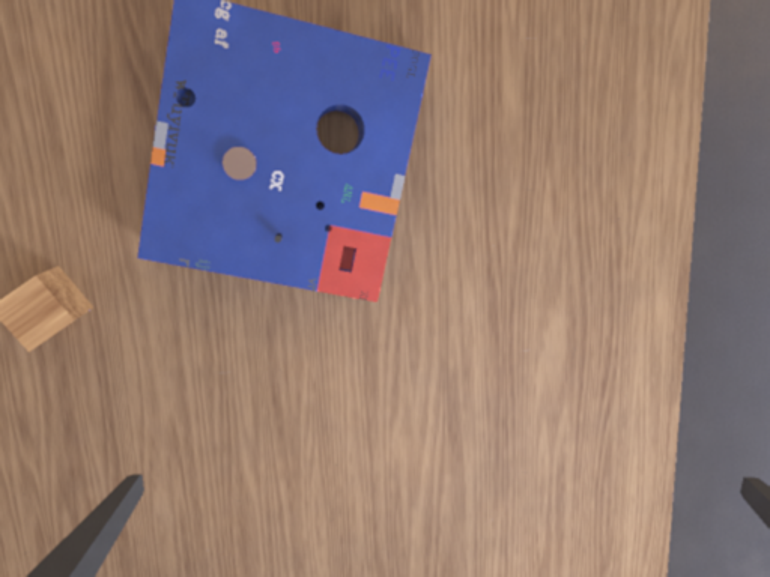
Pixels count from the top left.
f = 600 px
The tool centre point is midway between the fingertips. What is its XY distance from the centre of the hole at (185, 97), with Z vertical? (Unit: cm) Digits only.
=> 13.2
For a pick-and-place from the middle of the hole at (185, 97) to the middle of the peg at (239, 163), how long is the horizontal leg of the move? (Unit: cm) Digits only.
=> 4.8
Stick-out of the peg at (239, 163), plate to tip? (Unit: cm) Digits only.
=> 0.7
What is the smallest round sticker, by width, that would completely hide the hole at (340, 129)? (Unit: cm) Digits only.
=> 3.0
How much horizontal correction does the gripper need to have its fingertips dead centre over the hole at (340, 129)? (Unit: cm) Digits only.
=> 7.7
